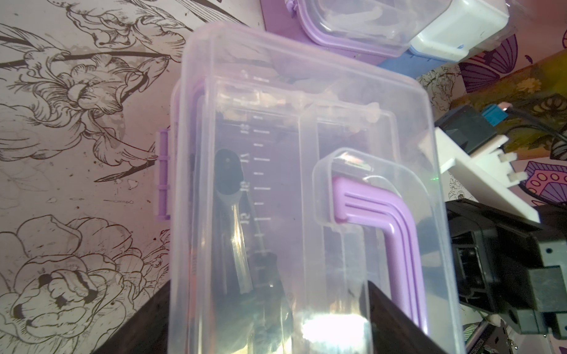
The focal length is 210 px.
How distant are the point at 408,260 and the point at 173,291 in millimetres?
103

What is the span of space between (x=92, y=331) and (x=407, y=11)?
0.363m

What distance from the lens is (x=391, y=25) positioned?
212 millimetres

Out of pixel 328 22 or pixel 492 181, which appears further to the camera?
pixel 328 22

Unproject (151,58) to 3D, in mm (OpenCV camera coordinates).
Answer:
(-119, -101, 179)

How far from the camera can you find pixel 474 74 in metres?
0.534

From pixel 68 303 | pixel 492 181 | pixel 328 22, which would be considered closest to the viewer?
pixel 68 303

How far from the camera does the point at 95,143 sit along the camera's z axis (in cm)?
15.1

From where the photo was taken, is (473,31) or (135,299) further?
(473,31)

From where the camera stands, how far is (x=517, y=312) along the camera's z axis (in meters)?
0.155

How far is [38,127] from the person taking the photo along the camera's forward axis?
13.6 cm

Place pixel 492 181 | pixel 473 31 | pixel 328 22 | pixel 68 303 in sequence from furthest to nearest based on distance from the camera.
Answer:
pixel 473 31 > pixel 328 22 > pixel 492 181 > pixel 68 303

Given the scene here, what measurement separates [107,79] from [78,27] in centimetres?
4.3

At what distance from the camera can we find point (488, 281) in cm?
16.3

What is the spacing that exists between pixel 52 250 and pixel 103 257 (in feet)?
0.097

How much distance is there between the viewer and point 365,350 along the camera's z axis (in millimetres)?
104

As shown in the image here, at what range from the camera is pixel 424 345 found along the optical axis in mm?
63

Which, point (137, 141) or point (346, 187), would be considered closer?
point (346, 187)

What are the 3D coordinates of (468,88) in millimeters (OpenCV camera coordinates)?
(461, -209, 547)

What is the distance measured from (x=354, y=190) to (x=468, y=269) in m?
0.146

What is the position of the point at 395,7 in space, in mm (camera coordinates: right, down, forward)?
(105, -149, 199)

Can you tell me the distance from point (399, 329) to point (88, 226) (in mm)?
194

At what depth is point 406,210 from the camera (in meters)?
0.102
